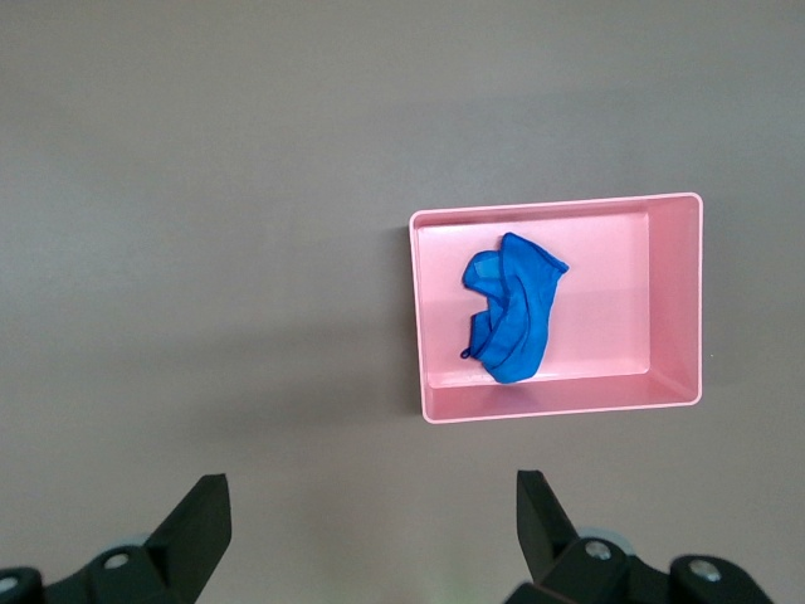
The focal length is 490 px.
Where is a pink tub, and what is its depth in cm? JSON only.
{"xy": [673, 303], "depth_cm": 58.8}
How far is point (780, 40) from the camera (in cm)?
59.3
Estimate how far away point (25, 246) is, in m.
0.64
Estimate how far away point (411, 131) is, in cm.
61.2
